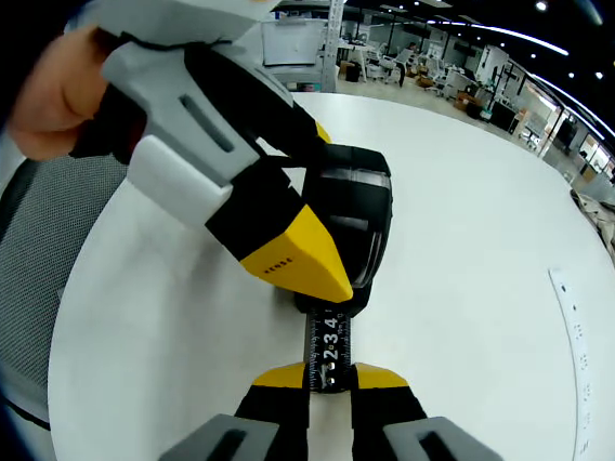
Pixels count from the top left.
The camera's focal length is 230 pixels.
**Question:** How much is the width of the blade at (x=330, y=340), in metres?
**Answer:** 0.024

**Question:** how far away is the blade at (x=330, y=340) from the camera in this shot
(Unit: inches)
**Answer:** 4.6

